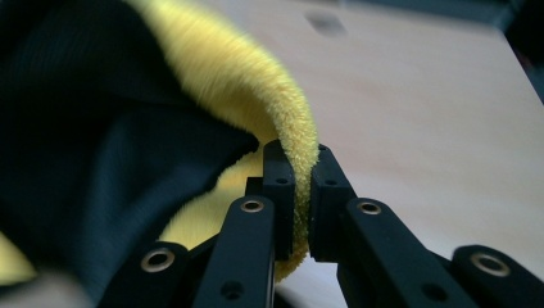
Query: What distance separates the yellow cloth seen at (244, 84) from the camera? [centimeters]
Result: 11.0 cm.
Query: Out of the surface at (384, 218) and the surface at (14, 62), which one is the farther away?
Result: The surface at (14, 62).
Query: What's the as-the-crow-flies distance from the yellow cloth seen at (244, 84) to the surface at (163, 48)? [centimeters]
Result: 5.2 cm.
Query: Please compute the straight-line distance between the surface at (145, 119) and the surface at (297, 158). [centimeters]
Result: 12.1 cm.
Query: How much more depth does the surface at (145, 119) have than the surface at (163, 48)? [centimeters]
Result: 4.1 cm.
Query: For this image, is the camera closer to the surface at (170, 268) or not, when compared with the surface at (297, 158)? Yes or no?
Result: Yes.
